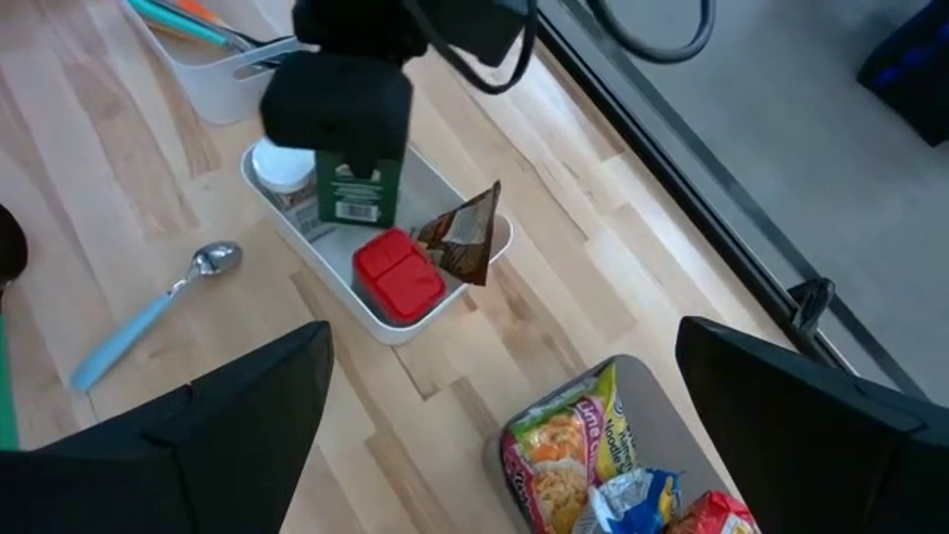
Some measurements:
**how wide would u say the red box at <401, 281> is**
6.6 cm

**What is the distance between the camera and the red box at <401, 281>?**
34.9 cm

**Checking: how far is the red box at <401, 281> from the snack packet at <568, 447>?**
16.3 cm

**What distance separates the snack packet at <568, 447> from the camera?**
32.7 cm

